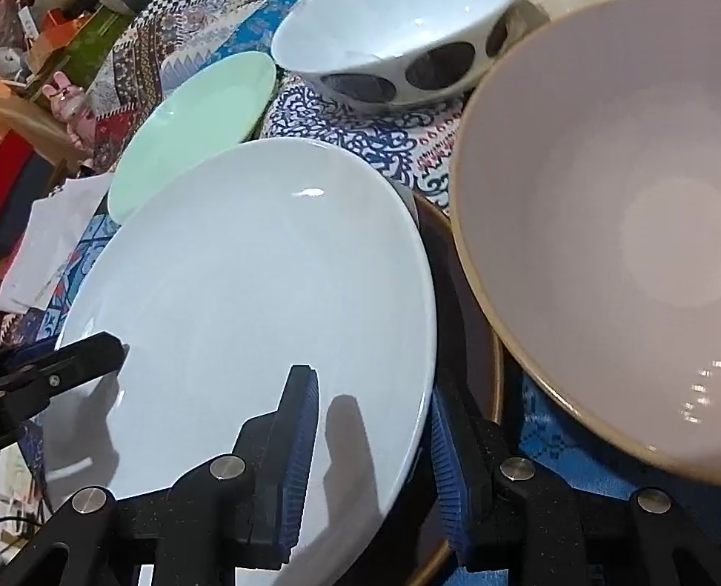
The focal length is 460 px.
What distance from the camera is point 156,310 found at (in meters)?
0.20

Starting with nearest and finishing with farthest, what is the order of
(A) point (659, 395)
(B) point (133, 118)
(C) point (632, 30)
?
(A) point (659, 395) → (C) point (632, 30) → (B) point (133, 118)

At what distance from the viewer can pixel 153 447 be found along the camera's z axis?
16.4 centimetres

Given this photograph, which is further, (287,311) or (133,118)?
(133,118)

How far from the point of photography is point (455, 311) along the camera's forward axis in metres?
0.13

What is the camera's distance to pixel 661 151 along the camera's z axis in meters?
0.13

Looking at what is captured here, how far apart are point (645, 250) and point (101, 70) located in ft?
3.63

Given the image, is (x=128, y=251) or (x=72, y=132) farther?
(x=72, y=132)

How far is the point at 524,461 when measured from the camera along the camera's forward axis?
79 mm

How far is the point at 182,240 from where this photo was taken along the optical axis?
20.1 cm

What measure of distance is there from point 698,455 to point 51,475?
237mm

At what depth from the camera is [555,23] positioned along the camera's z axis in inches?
5.04

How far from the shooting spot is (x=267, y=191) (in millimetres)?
182

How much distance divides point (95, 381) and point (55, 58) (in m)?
1.57

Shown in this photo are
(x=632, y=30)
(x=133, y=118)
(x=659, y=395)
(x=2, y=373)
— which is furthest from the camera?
(x=133, y=118)

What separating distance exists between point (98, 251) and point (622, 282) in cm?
37.3

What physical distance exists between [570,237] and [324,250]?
0.274ft

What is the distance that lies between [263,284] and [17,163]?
113.9 centimetres

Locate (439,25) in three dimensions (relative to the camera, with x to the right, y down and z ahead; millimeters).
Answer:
(48, -164, 245)

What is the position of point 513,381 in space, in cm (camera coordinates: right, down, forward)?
(4.7, 2.8, 13.4)

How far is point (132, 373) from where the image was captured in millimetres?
189

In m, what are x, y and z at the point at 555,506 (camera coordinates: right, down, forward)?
(0.033, 0.036, 0.066)

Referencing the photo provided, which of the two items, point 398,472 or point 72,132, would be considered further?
point 72,132
